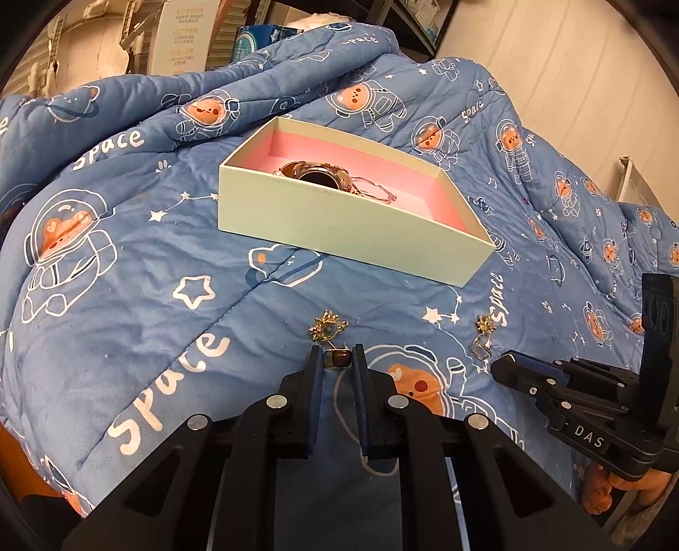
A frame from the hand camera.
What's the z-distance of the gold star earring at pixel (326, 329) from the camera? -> 132 millimetres.
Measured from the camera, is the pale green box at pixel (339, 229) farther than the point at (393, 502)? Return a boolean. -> True
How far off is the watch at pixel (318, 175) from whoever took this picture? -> 183 millimetres.
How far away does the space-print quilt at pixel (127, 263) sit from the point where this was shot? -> 110 millimetres.
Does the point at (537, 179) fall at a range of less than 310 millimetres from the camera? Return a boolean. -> False
